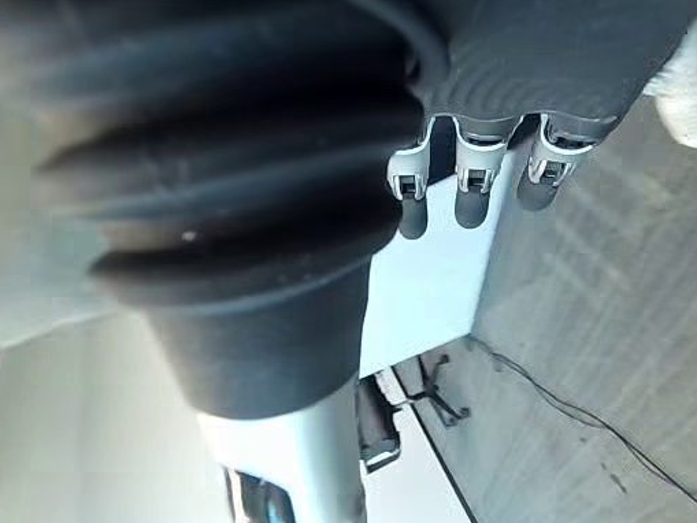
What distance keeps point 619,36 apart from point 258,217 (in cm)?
10.1

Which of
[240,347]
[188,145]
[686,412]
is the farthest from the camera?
[686,412]

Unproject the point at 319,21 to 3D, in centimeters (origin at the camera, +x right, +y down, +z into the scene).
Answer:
(-0.4, -3.1, 5.6)

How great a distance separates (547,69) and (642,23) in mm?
22

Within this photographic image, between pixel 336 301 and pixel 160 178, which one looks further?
pixel 336 301

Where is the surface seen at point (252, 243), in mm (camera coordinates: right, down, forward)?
(-15, -3, 68)

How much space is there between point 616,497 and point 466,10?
153.7 centimetres

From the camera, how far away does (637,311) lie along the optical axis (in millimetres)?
903

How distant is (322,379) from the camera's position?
10.2cm

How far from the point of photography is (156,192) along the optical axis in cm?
6.1

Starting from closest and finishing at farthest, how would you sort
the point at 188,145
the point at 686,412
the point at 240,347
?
1. the point at 188,145
2. the point at 240,347
3. the point at 686,412

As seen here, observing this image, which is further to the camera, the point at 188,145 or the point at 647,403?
the point at 647,403

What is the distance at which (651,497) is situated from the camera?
1026mm

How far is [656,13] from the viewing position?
9.8 centimetres

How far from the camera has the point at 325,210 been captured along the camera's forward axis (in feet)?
0.23

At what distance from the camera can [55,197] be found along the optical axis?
6.5 cm

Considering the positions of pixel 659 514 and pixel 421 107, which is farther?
pixel 659 514

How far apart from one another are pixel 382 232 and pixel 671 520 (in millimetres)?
1408

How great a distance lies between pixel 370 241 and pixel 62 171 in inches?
1.88

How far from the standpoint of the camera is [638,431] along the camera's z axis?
1033 mm

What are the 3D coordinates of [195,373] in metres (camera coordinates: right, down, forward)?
(-0.033, 0.024, 0.089)

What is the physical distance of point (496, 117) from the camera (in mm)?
129

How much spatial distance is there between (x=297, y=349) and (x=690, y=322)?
3.272ft
